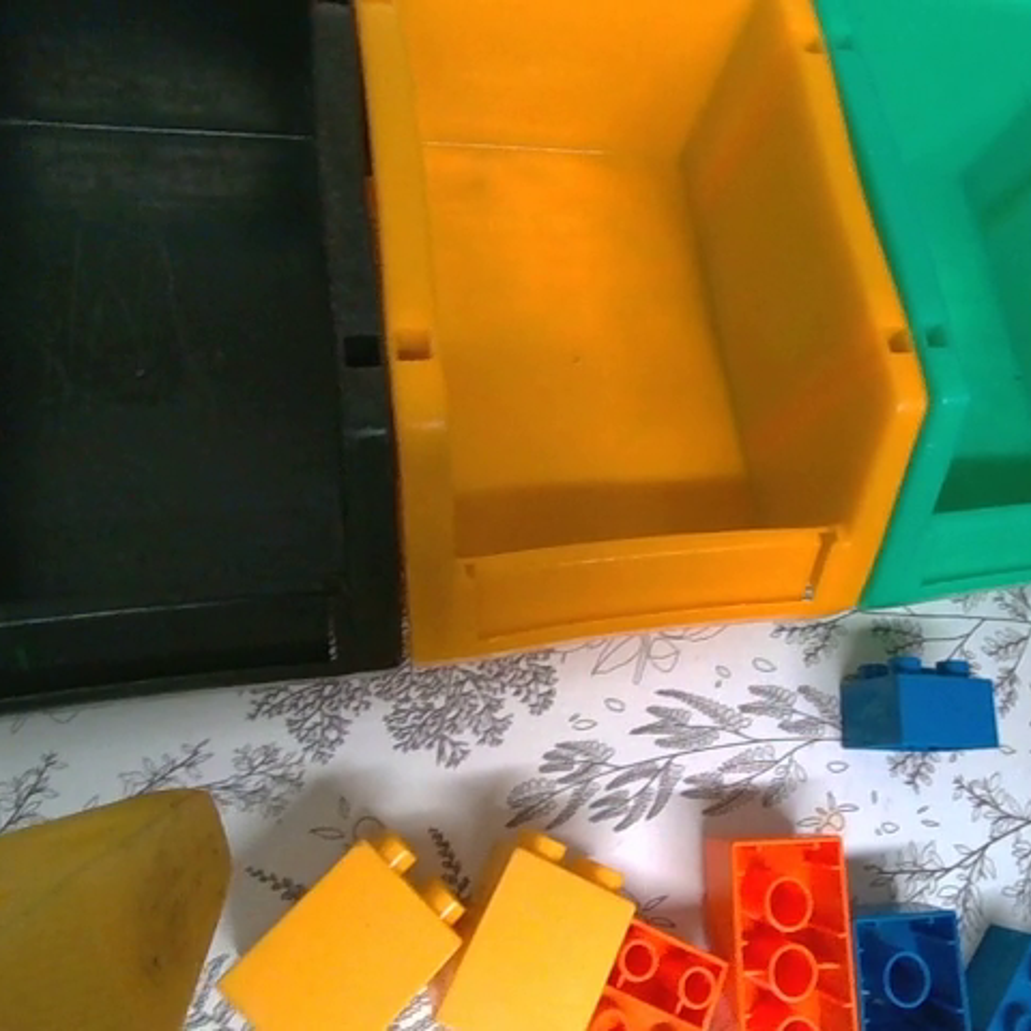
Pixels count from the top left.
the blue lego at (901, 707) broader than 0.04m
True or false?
False
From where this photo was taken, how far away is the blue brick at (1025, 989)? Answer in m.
0.225m
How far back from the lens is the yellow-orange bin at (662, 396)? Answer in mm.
265mm
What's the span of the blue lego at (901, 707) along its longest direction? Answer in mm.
42mm
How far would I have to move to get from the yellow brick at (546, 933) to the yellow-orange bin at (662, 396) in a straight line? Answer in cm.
15.6cm
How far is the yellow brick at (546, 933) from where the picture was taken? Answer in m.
0.185m
